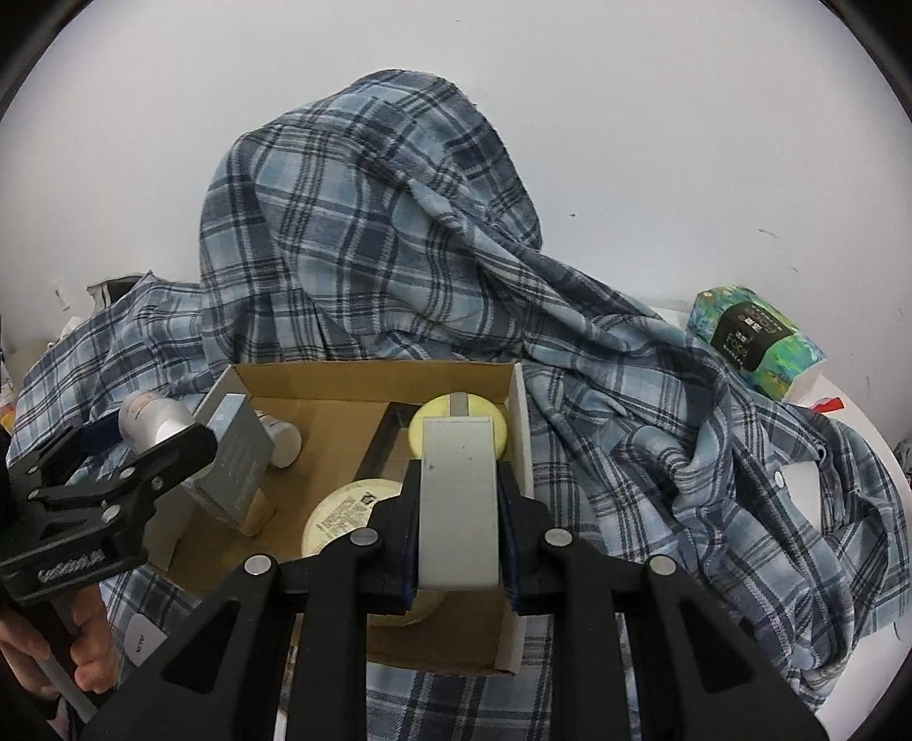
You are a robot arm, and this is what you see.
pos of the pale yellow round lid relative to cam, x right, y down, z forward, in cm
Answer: (-0.7, 1.2, 9.6)
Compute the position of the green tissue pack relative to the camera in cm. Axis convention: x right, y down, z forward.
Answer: (25.7, -3.6, 21.8)
